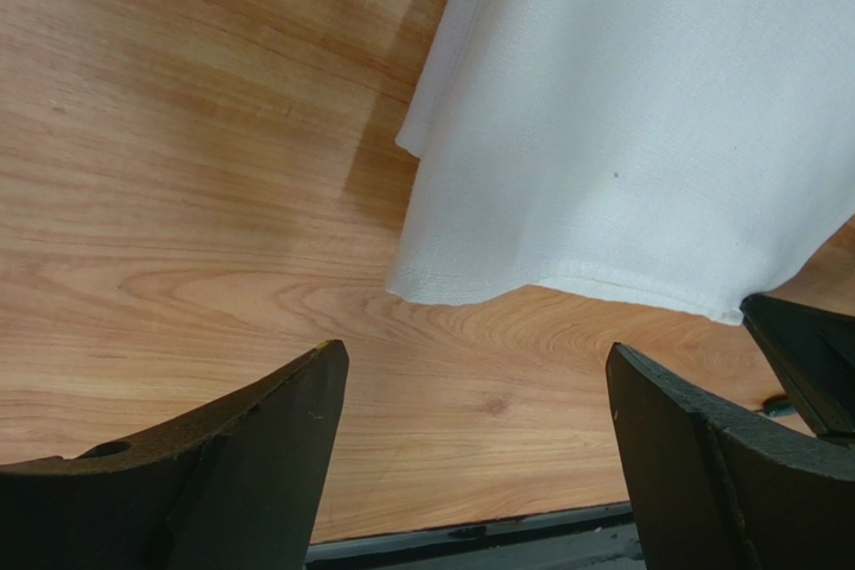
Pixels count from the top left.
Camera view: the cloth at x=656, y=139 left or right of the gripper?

right

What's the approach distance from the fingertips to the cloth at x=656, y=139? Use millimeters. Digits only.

83

